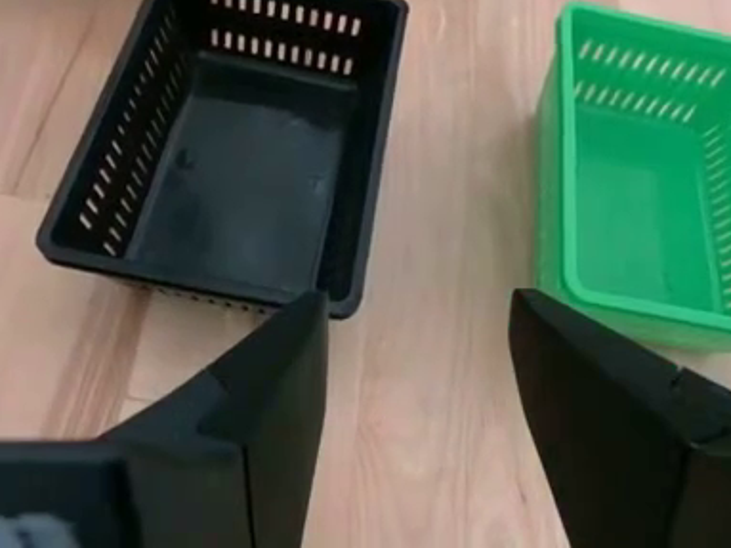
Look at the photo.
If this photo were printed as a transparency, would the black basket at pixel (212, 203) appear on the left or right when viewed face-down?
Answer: Right
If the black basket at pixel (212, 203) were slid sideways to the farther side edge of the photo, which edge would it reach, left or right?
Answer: Right
